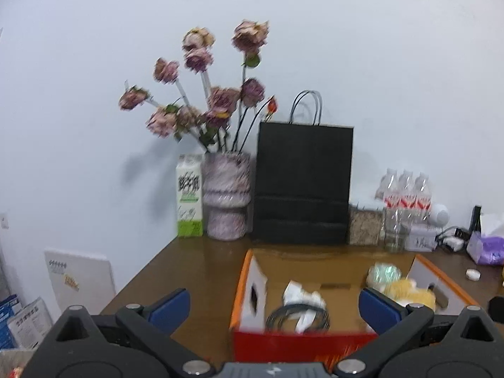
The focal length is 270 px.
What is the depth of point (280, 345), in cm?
24.8
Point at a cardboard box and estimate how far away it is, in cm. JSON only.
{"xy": [337, 276], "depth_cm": 47.3}
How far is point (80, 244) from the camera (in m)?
0.85
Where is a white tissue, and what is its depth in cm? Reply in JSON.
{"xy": [293, 295], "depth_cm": 40.9}
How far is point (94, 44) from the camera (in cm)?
64.3
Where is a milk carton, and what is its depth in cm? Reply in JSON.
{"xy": [189, 173], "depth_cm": 68.8}
